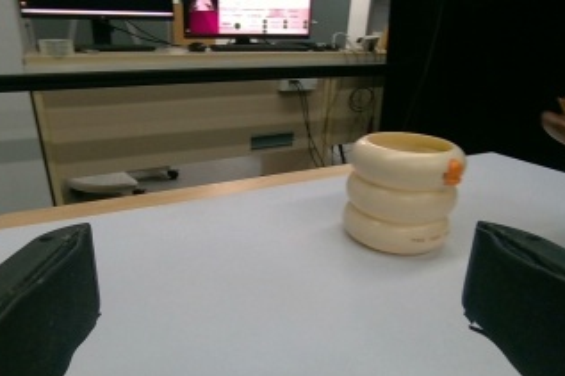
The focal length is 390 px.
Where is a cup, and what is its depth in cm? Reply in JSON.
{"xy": [400, 191], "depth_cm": 34.3}
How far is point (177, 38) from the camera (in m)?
1.725
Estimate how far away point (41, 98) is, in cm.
128.1
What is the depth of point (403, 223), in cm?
35.3
